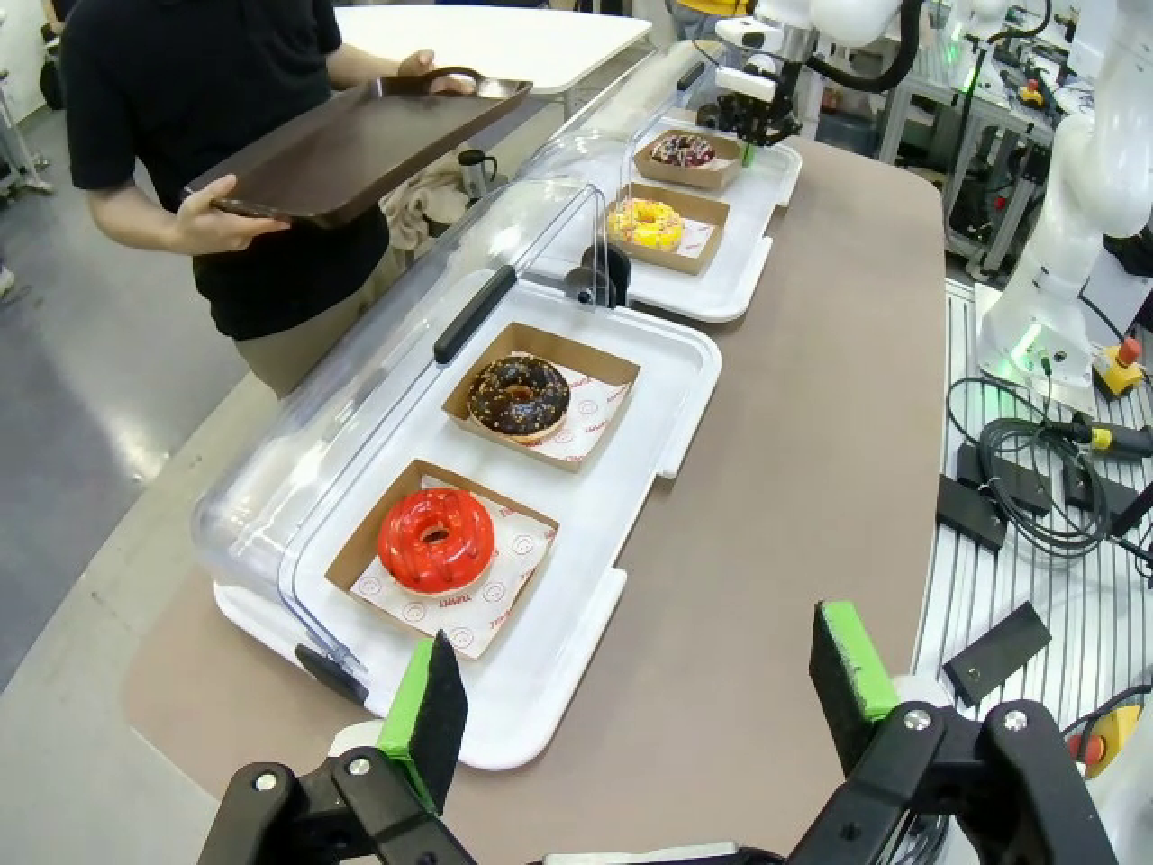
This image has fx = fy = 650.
**Question:** Reading the image line by line, starting at the top like a page of text, which of the chocolate donut @ (517,397) or the red glazed donut @ (435,545) comes earlier?
**Answer:** The chocolate donut.

**Question:** If detections are sorted by top-left-origin y in ascending order, which comes first, the chocolate donut @ (517,397) or the red glazed donut @ (435,545)?
**Answer:** The chocolate donut.

